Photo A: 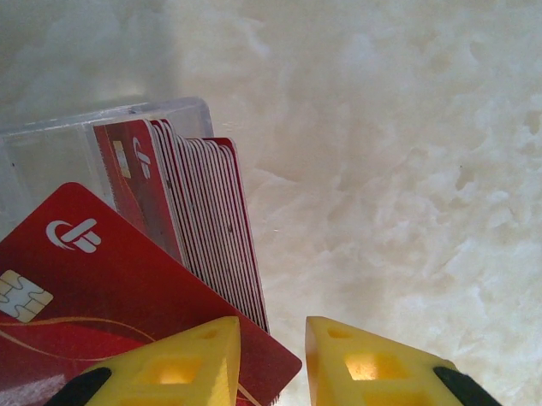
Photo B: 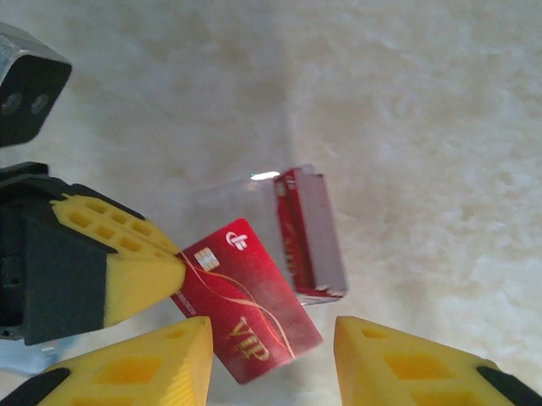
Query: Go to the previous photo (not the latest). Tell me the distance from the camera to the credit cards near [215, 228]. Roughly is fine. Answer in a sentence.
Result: It's roughly 8cm from the lens.
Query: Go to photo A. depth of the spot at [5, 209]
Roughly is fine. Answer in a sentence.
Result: That's 15cm.
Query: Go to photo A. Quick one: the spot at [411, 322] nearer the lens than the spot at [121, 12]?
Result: No.
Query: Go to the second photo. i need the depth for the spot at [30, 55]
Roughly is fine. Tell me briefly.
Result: Maybe 12cm.
